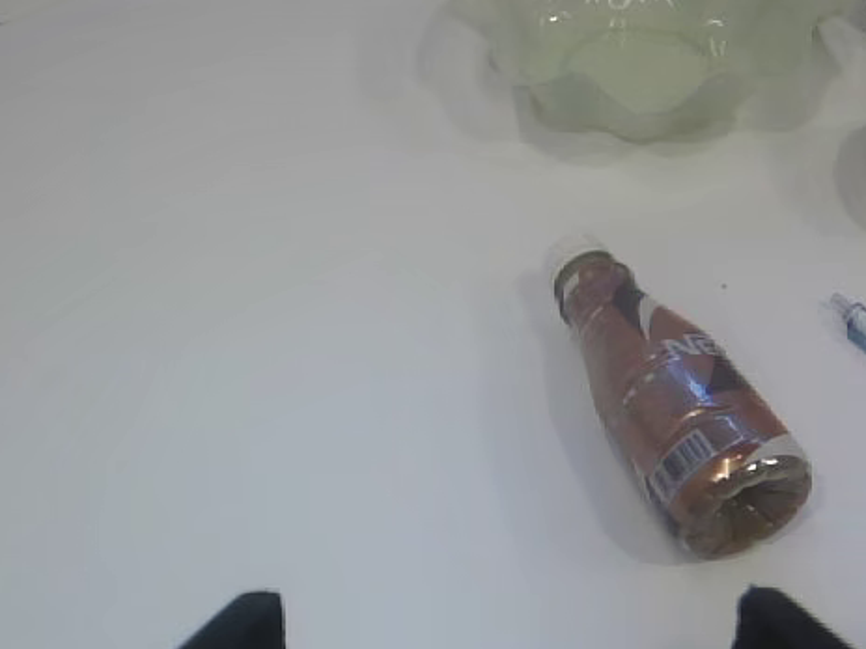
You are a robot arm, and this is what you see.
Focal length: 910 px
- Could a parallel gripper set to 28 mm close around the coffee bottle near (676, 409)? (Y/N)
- N.
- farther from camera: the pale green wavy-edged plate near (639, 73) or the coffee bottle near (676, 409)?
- The pale green wavy-edged plate.
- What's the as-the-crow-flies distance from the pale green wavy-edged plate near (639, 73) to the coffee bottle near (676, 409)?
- About 296 mm.
